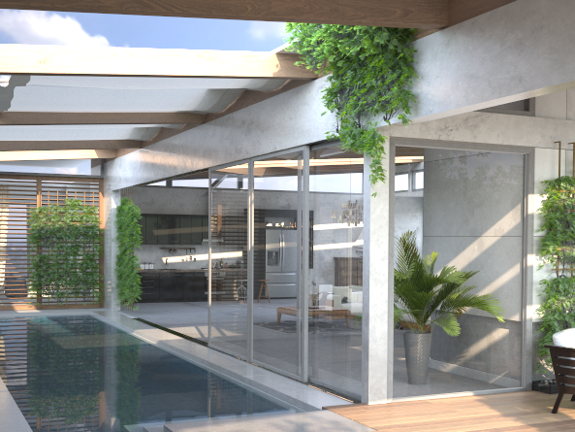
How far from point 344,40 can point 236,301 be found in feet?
16.9

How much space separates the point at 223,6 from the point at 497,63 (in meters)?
2.10

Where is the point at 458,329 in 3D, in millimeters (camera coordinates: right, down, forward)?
(1783, 1185, 8839)

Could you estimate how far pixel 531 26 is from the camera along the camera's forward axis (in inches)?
243

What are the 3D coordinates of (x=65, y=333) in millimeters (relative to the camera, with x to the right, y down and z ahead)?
(-3965, 2113, 15681)

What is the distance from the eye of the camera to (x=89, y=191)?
22.7 m

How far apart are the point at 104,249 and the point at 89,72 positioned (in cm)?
1256

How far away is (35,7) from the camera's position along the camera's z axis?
6.03 meters

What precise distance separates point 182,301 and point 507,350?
14.6 metres

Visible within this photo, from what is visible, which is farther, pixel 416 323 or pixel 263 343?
pixel 263 343

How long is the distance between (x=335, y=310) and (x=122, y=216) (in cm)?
1089

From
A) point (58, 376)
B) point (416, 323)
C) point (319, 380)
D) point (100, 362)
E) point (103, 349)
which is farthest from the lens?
point (103, 349)

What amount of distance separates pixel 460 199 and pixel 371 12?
8.74 feet

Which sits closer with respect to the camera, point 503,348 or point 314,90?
point 503,348

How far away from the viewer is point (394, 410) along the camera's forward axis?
8.08 meters

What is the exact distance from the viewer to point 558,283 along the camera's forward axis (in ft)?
29.8

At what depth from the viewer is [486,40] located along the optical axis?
21.9 ft

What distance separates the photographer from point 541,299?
9240 mm

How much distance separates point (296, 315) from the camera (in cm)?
1009

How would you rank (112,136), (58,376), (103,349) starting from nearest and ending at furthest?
(58,376) < (103,349) < (112,136)

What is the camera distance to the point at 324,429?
7287 mm

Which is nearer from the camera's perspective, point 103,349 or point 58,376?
point 58,376

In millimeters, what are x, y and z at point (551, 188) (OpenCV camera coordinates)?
(2859, -298, 9169)
